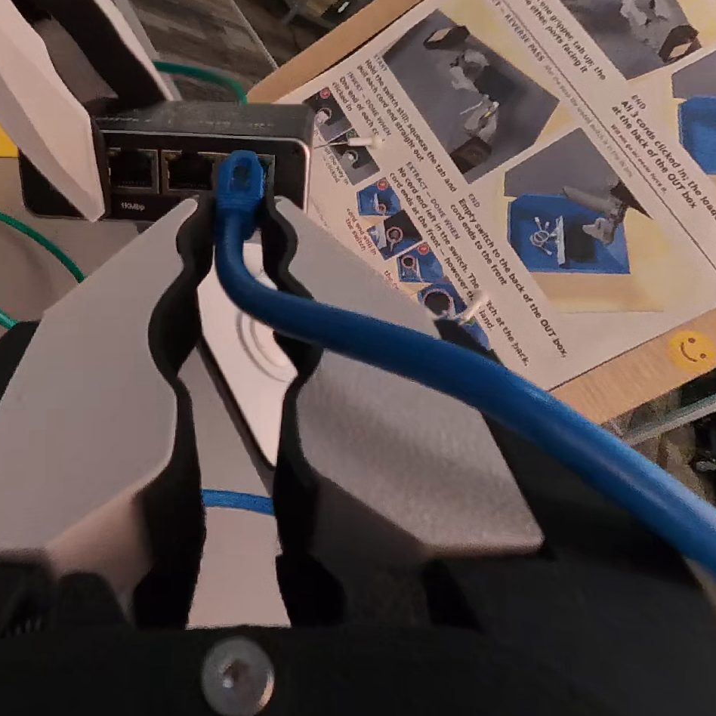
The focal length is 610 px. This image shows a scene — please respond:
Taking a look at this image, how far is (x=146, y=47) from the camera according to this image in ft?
2.152

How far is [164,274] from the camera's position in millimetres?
102

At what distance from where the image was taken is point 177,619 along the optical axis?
37.8 cm

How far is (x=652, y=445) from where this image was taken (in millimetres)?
4466

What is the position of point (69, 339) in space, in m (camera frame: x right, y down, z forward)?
(-0.044, -0.003, 0.087)

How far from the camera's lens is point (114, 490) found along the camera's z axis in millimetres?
70

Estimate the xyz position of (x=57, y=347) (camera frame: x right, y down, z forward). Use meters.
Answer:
(-0.045, -0.002, 0.085)

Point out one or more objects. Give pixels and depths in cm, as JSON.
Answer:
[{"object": "blue plug", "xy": [239, 179], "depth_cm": 13.4}]

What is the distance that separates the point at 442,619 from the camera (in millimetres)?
70

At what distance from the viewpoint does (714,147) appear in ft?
1.366

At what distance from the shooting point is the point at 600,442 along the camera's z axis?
0.075 m
